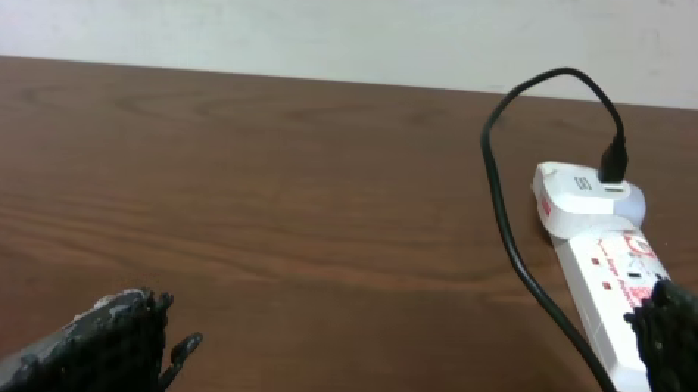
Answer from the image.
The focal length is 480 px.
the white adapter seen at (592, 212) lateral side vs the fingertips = right
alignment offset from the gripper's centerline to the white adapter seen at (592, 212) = right 0.14 m; down 0.10 m
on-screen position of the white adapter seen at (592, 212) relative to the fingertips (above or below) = above
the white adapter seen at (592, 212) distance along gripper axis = 0.21 m
